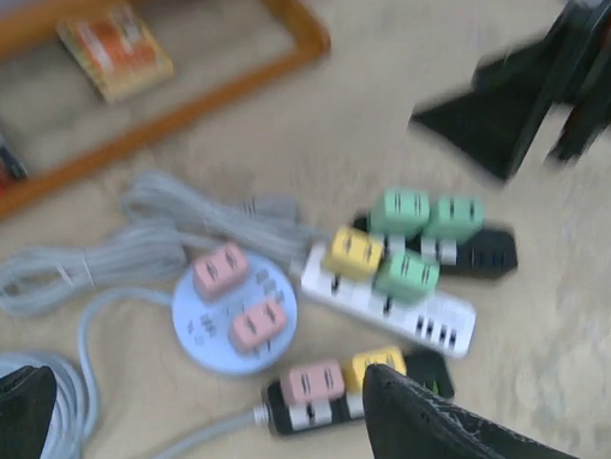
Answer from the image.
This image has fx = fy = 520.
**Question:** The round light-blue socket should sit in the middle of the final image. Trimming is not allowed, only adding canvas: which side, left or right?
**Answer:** left

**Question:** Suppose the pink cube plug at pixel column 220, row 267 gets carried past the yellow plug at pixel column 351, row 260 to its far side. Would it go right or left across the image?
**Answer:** right

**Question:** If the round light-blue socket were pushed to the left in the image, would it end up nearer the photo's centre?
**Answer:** no

